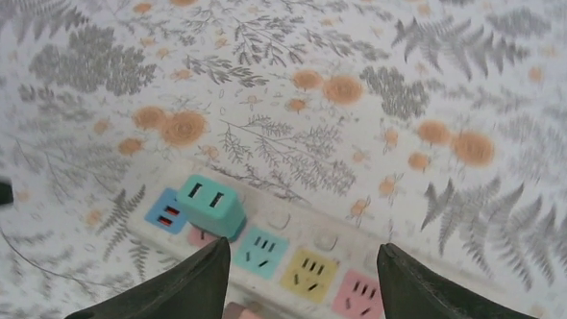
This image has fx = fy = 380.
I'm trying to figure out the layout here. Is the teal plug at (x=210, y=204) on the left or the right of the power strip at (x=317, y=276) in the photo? left
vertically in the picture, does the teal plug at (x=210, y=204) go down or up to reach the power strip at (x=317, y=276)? down
